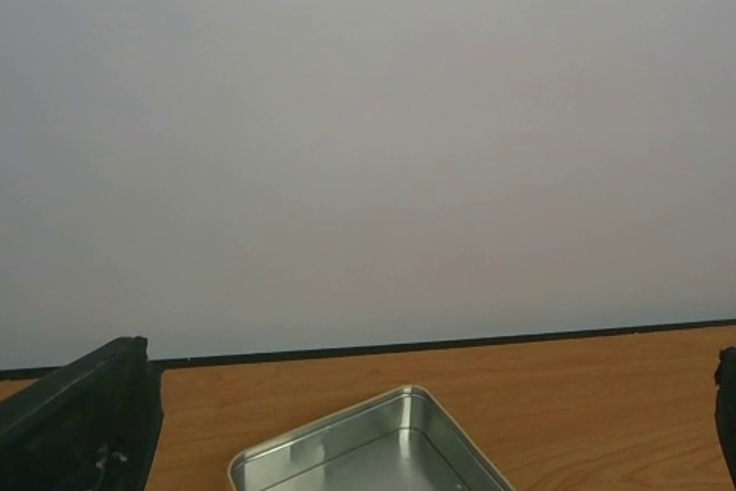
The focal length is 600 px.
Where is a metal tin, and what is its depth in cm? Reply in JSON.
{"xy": [390, 461], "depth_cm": 53.5}
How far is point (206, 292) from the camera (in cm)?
64.7
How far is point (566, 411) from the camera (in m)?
0.610
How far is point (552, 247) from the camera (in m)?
0.714
